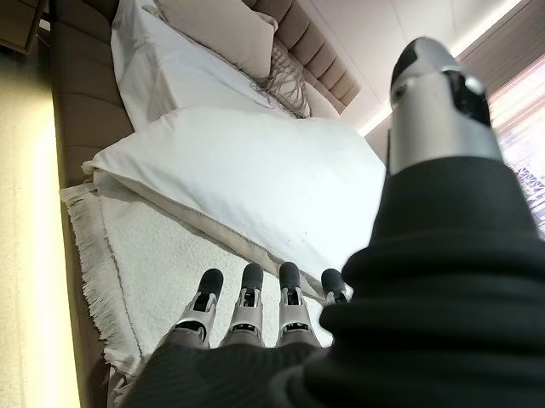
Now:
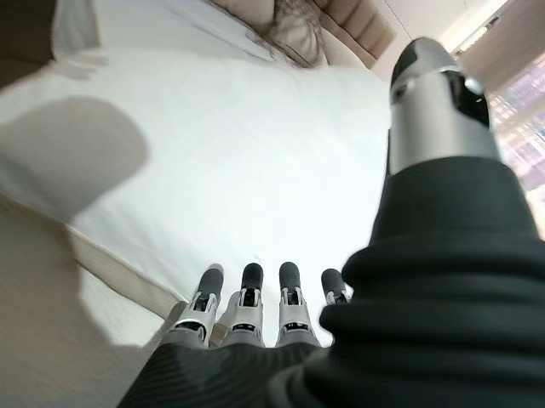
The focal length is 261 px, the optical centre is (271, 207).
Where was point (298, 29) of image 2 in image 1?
[289, 83]
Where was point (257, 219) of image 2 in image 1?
[297, 218]
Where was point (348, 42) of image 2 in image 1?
[324, 92]
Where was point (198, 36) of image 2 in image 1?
[225, 90]
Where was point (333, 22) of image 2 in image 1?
[312, 76]
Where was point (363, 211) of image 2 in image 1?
[350, 218]
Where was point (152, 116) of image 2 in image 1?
[234, 156]
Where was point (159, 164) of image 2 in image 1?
[244, 184]
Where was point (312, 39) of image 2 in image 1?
[299, 91]
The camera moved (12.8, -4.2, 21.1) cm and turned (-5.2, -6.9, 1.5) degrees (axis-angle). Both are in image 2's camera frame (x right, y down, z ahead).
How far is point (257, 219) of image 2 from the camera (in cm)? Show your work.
Same point in image 1: (297, 218)
Lens distortion: small
Corrected for the turn = (297, 218) rotated by (5.2, 6.9, -1.5) degrees = (329, 193)
Disparity in x = 329 - 257 = 72 px
Pixels from centre = 329 - 271 = 58 px
Depth = (focal length × move right - pixels from centre × move ahead) / disparity = (261 × 12.8 - 58 × 21.1) / 72 = (3340.8 - 1223.8) / 72 = 2117 / 72 = 29.4 cm
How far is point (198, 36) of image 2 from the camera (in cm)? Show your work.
Same point in image 1: (225, 90)
Lens distortion: small
Corrected for the turn = (225, 90) rotated by (5.2, 6.9, -1.5) degrees = (252, 63)
Disparity in x = 252 - 198 = 54 px
Pixels from centre = 252 - 271 = -19 px
Depth = (focal length × move right - pixels from centre × move ahead) / disparity = (261 × 12.8 - (-19) × 21.1) / 54 = (3340.8 - (-400.9)) / 54 = 3741.7 / 54 = 69.3 cm
